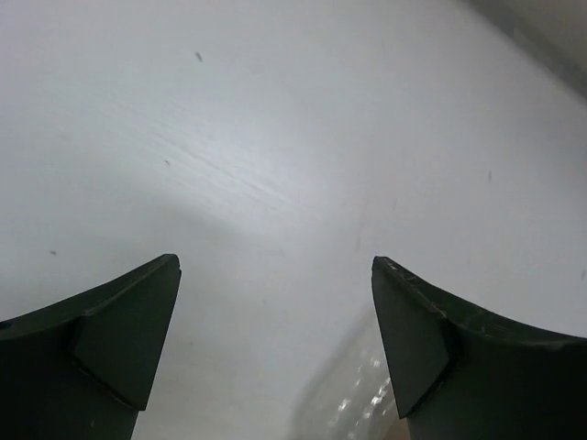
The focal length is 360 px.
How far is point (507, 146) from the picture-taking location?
0.45 meters

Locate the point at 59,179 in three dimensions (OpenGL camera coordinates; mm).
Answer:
(-184, 36, -289)

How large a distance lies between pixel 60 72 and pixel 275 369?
319mm

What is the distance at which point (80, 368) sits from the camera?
0.266 feet

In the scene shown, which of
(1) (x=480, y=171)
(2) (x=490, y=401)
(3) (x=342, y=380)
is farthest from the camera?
(1) (x=480, y=171)

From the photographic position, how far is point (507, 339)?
0.06 meters

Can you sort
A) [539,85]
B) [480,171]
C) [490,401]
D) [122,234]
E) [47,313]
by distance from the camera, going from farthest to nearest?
[539,85] → [480,171] → [122,234] → [47,313] → [490,401]

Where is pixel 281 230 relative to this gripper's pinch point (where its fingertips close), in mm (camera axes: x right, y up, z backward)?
(0, 10, -198)

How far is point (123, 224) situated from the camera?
0.30 m

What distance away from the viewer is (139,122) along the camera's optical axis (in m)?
0.31

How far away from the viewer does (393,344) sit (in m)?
0.12

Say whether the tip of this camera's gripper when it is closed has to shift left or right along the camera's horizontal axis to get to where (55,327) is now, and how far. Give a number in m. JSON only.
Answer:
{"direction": "left", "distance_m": 0.043}

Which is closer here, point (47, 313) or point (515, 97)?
point (47, 313)

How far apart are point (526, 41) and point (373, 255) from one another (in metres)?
0.36

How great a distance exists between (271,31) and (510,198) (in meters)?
0.35

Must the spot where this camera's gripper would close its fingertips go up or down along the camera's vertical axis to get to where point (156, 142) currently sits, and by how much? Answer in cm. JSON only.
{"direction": "up", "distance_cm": 8.8}

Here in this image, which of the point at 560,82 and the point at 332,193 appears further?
the point at 560,82

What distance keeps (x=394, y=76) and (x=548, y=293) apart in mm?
341

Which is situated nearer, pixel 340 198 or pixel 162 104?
pixel 162 104

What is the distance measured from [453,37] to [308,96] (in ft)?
0.69

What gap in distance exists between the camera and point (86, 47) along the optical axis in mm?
298

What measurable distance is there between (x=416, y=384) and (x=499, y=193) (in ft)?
1.37

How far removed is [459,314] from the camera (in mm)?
85

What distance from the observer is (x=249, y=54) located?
1.127ft

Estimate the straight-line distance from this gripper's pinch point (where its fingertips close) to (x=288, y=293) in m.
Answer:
0.20

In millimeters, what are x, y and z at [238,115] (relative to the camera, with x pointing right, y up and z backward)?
(-46, 102, -338)

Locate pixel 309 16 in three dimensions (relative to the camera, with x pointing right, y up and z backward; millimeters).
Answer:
(24, 212, -365)
